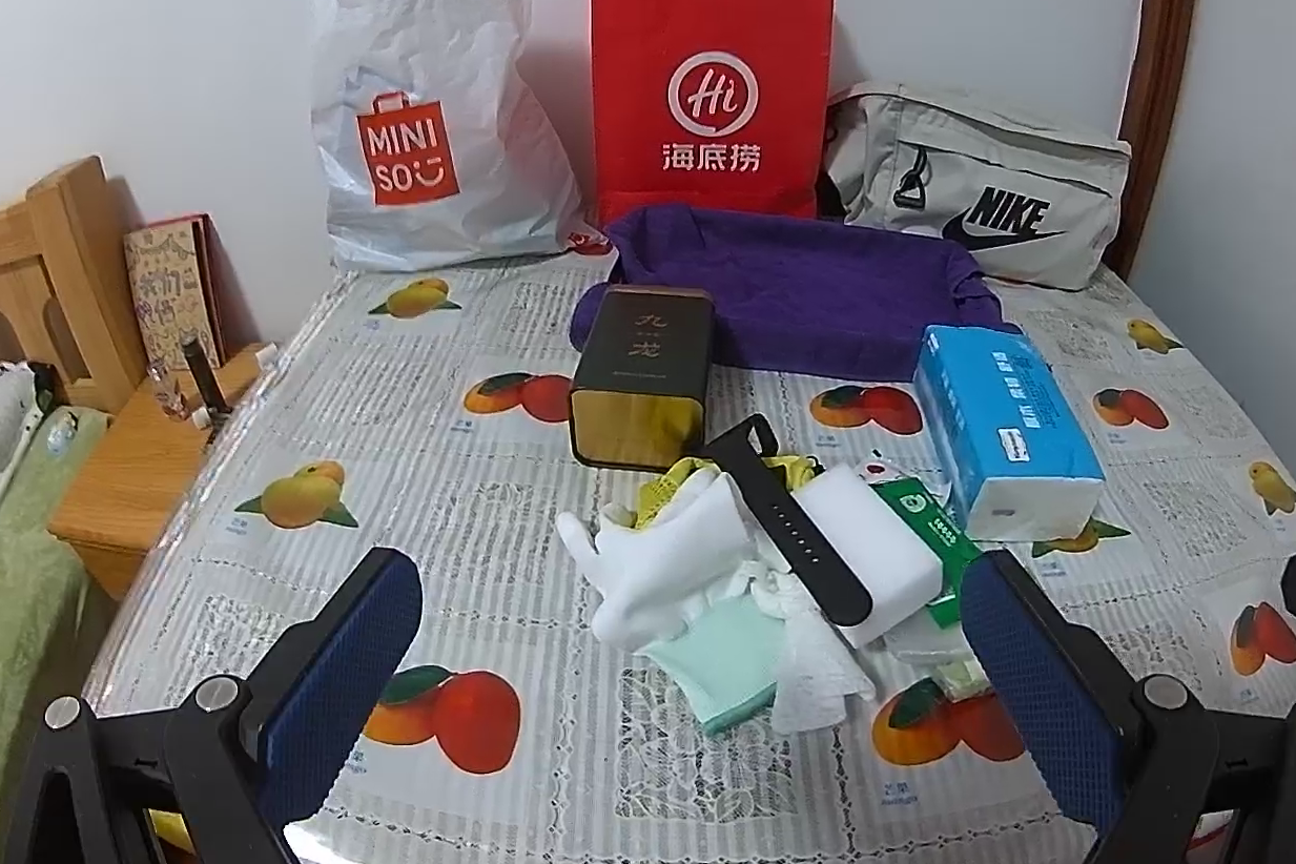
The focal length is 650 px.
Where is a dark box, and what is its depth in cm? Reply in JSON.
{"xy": [641, 376], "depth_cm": 37.3}
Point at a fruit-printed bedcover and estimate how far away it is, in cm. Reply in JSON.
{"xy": [531, 789], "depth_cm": 23.1}
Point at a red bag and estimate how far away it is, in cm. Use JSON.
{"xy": [712, 68], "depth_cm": 56.2}
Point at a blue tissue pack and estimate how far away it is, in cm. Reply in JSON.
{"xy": [1015, 453], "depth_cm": 33.8}
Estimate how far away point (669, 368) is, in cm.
38.0
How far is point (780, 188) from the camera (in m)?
0.639
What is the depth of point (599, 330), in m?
0.412
